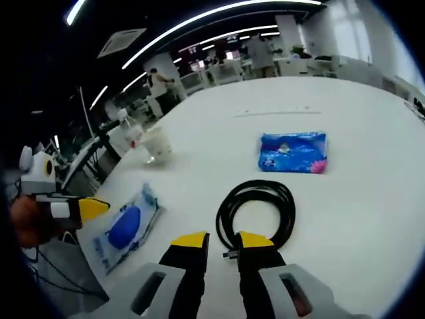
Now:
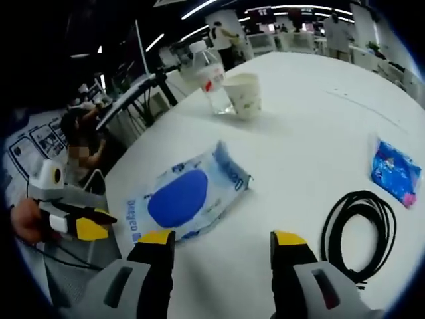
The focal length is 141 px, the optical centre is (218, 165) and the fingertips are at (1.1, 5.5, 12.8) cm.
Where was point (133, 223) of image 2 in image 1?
[101, 253]
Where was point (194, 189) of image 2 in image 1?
[133, 218]
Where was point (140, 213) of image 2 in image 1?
[104, 245]
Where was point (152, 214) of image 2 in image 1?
[111, 243]
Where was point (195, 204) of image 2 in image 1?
[134, 228]
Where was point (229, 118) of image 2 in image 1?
[152, 165]
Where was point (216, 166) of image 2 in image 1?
[143, 200]
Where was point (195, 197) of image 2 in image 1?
[134, 223]
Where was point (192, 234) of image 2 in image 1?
[135, 246]
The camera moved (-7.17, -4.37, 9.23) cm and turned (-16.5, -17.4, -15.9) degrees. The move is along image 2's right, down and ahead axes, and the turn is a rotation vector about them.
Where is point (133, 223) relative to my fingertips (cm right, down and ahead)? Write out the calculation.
In image 1: (101, 253)
Lens distortion: too large to triangulate
Depth by eye ≈ 19.0 cm
Right of the camera ≈ -14.2 cm
Down from the camera ≈ 9.6 cm
Offset = (right, down, depth) - fingertips = (-14.2, 9.6, 19.0) - (1.1, 5.5, 12.8) = (-15.3, 4.1, 6.2) cm
Between the fingers? no
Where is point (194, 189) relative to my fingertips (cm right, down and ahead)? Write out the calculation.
In image 1: (133, 218)
Lens distortion: too large to triangulate
Depth by eye ≈ 19.8 cm
Right of the camera = (x - centre x) * depth / focal length = (194 - 218) * 19.8 / 141 = -3.4 cm
Down from the camera = (y - centre y) * depth / focal length = (189 - 165) * 19.8 / 141 = 3.4 cm
Offset = (right, down, depth) - fingertips = (-3.4, 3.4, 19.8) - (1.1, 5.5, 12.8) = (-4.5, -2.1, 7.0) cm
Between the fingers? no
